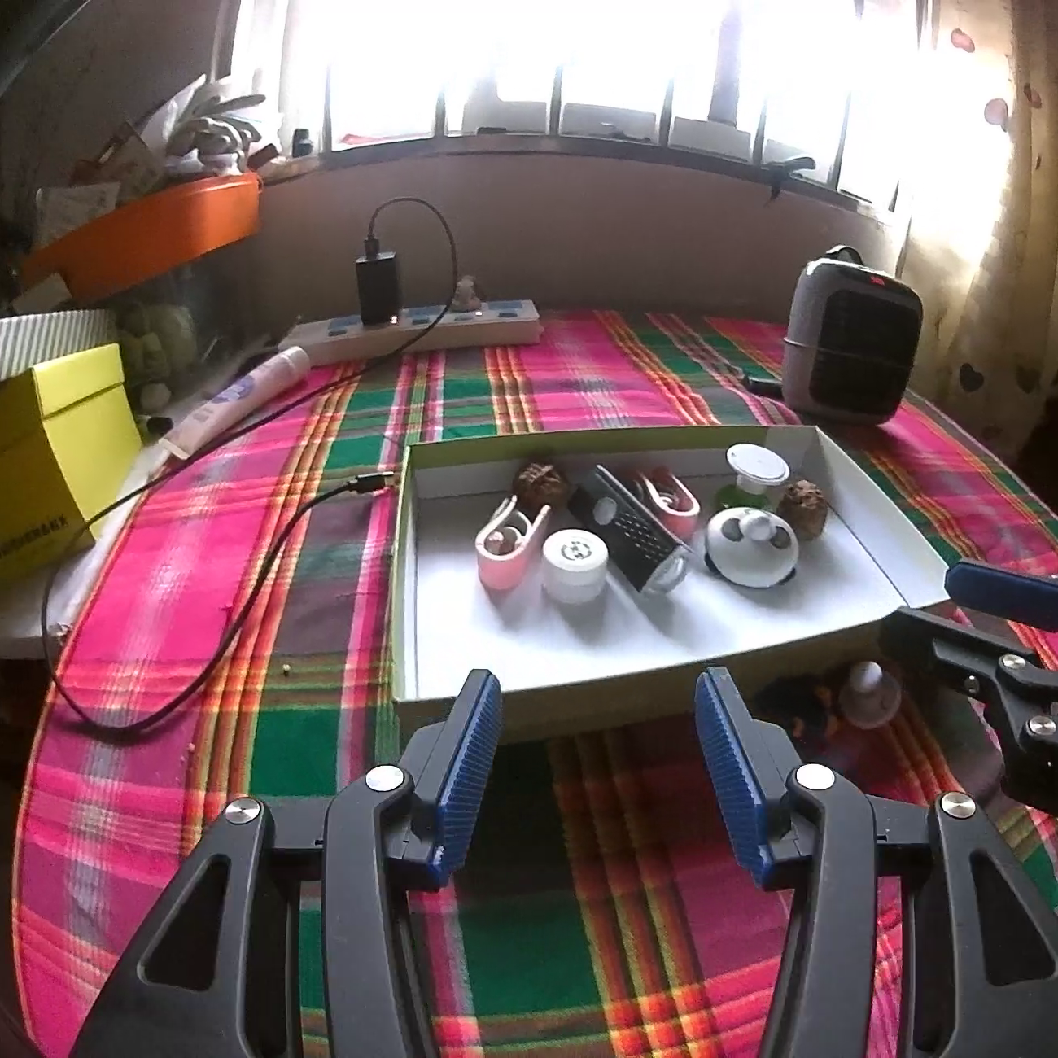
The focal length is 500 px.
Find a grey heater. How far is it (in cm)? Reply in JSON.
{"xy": [849, 334], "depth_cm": 32.7}
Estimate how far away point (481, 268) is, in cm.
52.7
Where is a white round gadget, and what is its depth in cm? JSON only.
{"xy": [752, 540], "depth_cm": 22.7}
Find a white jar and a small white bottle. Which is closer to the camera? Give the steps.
White jar: at (573, 561), depth ≈ 20.4 cm
Small white bottle: at (870, 691), depth ≈ 16.9 cm
Depths: 16.9 < 20.4
Answer: small white bottle
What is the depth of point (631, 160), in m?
0.480
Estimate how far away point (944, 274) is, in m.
0.572
